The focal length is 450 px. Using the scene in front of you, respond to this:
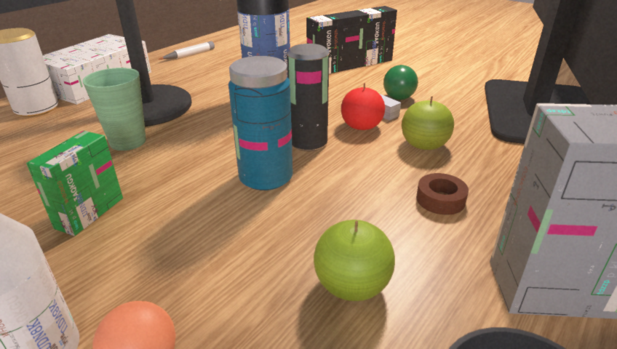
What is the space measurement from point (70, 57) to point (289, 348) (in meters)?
0.647

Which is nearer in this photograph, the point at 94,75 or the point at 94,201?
the point at 94,201

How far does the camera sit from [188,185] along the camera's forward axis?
1.797 ft

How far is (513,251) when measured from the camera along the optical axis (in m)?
0.378

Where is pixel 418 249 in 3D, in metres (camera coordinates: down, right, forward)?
(0.075, 0.110, 0.450)

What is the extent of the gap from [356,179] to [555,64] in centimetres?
34.1

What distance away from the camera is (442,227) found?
0.479 meters

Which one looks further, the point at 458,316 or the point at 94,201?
the point at 94,201

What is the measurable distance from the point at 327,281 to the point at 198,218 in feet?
0.614

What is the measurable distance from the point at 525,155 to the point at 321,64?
0.272 meters

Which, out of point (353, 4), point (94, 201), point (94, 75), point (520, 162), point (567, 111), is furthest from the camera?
point (353, 4)

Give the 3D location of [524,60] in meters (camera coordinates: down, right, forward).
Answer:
(-0.229, 0.434, 0.904)

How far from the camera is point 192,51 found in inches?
36.90

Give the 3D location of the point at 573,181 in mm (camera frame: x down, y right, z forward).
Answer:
(5, 181, 307)

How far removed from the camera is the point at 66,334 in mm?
343

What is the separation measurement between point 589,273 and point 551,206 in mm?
79

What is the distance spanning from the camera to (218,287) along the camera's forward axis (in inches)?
16.17

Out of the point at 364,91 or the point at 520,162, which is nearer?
the point at 520,162

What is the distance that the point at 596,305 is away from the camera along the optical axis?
37.0 centimetres

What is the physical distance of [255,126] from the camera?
48.3cm

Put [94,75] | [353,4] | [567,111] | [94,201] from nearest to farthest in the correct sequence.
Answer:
[567,111]
[94,201]
[94,75]
[353,4]

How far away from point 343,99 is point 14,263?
461mm

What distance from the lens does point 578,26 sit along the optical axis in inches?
23.16
